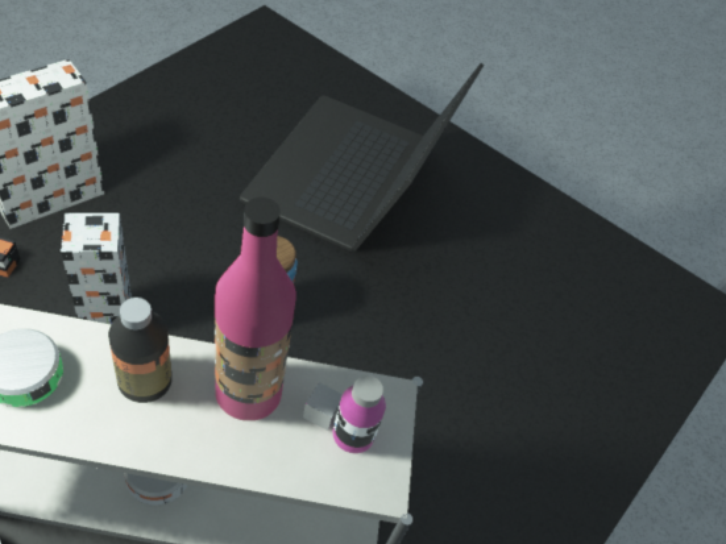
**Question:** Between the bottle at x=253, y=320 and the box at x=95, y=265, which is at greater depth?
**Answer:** The box is further.

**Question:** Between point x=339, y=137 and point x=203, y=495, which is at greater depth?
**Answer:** Point x=339, y=137 is further.

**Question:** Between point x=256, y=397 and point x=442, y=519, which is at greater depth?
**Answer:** Point x=442, y=519 is further.

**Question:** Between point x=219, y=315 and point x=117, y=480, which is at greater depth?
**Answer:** Point x=117, y=480 is further.

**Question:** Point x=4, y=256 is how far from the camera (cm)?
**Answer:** Point x=4, y=256 sits about 115.9 centimetres away.

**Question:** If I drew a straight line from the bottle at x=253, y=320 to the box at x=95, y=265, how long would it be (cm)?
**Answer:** Looks like 39.6 centimetres.

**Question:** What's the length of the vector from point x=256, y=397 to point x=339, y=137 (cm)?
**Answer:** About 78.3 centimetres, straight-line.

